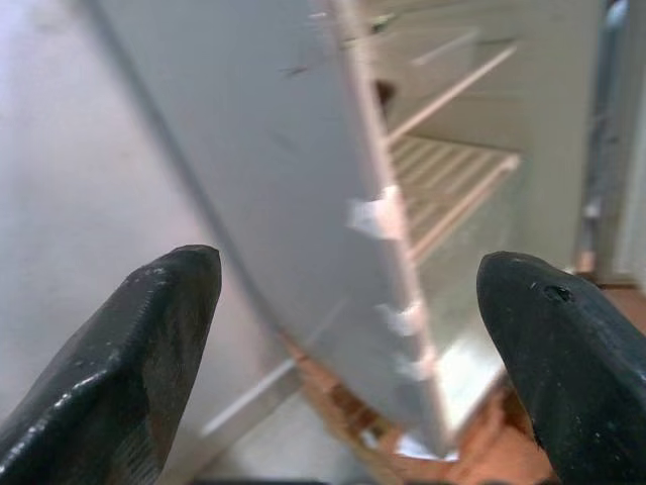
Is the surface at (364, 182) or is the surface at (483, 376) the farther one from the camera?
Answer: The surface at (483, 376).
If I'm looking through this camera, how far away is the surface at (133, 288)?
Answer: 7.0 cm.
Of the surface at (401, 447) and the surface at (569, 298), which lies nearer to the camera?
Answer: The surface at (569, 298).
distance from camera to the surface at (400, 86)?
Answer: 48.9 cm.
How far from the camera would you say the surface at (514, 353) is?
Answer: 8.5 cm.
